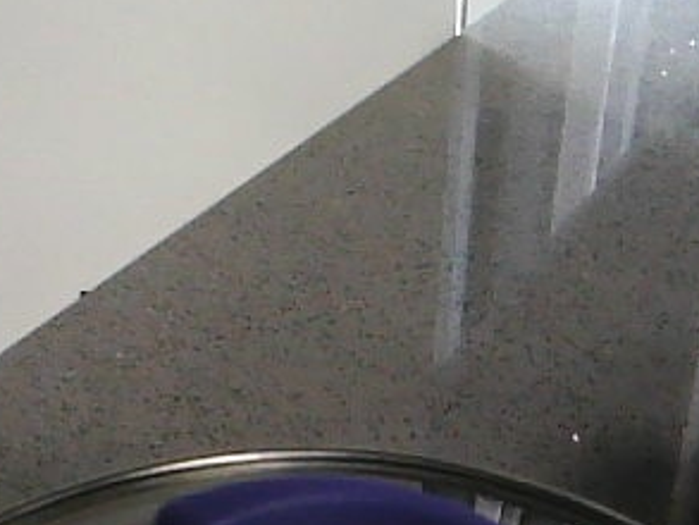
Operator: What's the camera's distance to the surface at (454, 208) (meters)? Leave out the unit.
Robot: 0.563
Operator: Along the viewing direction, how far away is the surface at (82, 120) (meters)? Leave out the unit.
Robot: 0.454
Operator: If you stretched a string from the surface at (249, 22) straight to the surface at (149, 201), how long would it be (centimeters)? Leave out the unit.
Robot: 9.6
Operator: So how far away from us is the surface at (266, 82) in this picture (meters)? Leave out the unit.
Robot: 0.565
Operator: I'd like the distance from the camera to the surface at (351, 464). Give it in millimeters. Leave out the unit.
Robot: 205
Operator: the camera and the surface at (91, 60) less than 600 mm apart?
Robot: Yes.
